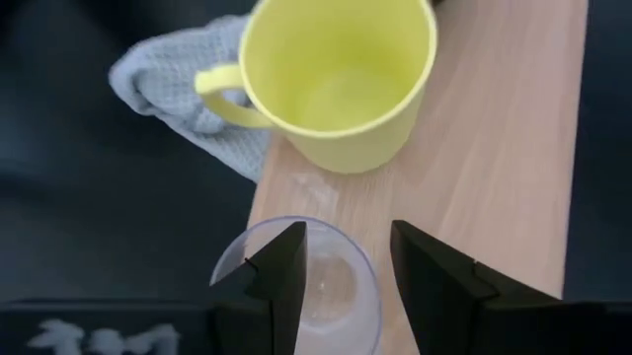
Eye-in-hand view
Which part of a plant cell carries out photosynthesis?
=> The chloroplast
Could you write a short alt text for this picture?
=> A robot gripper reaches towards a clear cup beside a yellow mug on a wood-toned surface.
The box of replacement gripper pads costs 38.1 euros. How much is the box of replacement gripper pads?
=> 38.1 euros
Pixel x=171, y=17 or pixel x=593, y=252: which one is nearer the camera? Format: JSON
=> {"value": "pixel x=593, y=252"}
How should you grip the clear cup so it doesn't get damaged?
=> Gently, without squeezing its thin wall.
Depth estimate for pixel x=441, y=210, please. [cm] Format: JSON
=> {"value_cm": 19.6}
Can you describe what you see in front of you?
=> A yellow mug and a clear cup are on a light wood-coloured surface, with dark areas on either side. A pale, crumpled cloth lies behind the mug's handle. My black gripper fingers are at the bottom of the view, close to the clear cup.
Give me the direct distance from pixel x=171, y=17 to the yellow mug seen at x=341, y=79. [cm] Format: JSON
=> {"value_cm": 22.3}
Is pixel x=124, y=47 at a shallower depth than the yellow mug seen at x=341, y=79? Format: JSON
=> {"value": false}
